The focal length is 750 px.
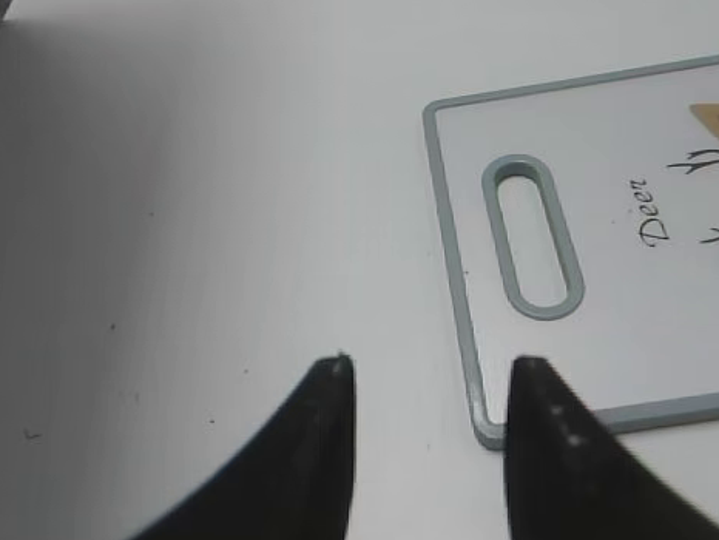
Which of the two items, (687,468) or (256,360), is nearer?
(687,468)

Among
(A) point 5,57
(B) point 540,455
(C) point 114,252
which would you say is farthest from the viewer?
(A) point 5,57

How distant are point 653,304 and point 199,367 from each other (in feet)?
0.749

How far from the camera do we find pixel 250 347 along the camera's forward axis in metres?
0.395

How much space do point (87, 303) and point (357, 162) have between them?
0.169 meters

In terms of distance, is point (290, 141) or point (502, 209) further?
point (290, 141)

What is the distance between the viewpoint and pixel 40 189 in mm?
480

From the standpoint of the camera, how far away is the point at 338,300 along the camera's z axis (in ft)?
1.324

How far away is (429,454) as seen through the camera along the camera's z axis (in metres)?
0.349

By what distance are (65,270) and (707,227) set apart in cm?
35.1

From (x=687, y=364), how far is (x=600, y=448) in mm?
289

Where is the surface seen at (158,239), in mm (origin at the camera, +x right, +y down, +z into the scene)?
(-114, -18, 444)

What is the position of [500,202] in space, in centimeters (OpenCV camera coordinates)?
(8.0, -3.8, 42.4)

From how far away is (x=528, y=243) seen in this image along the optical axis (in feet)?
1.326

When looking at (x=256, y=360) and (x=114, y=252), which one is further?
(x=114, y=252)

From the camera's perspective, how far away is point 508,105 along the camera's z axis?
0.464 m

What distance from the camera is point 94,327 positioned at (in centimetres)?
41.5

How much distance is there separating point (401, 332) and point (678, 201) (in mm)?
168

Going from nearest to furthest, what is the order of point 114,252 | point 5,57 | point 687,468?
point 687,468 < point 114,252 < point 5,57

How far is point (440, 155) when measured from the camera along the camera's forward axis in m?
0.449

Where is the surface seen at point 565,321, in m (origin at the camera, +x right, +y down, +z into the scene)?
(0.102, 0.026, 0.372)

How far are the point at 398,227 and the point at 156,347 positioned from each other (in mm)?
142

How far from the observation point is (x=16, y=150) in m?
0.503
